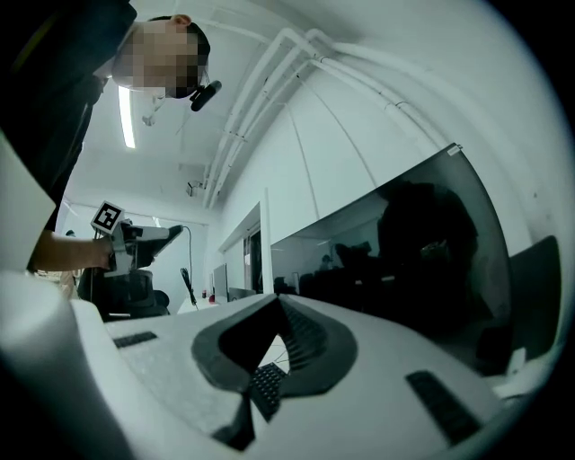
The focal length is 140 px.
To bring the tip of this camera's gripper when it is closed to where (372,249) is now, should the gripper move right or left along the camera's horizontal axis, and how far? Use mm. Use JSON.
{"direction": "right", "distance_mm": 176}

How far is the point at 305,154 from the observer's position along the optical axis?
820 mm

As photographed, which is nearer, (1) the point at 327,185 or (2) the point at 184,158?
(1) the point at 327,185

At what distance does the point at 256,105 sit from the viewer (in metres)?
1.17

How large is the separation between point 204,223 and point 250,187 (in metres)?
1.85

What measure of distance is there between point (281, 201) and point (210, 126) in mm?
2341

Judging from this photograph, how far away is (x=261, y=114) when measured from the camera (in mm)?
1268

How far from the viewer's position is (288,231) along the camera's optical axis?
0.85 m

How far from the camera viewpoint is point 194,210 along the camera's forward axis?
9.016 ft

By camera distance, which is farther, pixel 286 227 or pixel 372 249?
pixel 286 227

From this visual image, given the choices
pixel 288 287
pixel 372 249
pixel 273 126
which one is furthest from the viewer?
pixel 273 126

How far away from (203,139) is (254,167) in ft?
5.57

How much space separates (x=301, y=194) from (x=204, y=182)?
2.58 metres

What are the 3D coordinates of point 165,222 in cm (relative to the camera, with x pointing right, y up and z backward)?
(-246.5, 15.1, -233.8)

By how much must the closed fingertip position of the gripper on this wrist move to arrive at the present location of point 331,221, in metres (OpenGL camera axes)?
(0.124, 0.073, -0.217)

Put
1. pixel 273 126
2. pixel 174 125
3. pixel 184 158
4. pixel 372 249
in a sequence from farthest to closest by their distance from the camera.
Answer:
1. pixel 184 158
2. pixel 174 125
3. pixel 273 126
4. pixel 372 249

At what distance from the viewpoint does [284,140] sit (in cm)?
107.8

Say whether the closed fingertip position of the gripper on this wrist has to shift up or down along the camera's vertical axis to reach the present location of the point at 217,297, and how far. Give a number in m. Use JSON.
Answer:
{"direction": "down", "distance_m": 0.640}

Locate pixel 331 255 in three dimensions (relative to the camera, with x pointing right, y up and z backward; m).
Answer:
(0.113, -0.062, -0.312)

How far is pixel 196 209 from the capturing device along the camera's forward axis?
2776 millimetres

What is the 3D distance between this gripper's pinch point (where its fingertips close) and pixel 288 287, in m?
0.36

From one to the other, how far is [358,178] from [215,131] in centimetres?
275.2

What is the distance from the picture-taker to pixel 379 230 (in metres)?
0.22

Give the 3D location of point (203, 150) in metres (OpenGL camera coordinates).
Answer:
(-1.694, 1.678, -2.415)

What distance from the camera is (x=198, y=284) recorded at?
7.818 feet

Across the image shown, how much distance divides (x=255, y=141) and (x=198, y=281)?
109.01 inches

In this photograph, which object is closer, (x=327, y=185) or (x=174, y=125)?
(x=327, y=185)
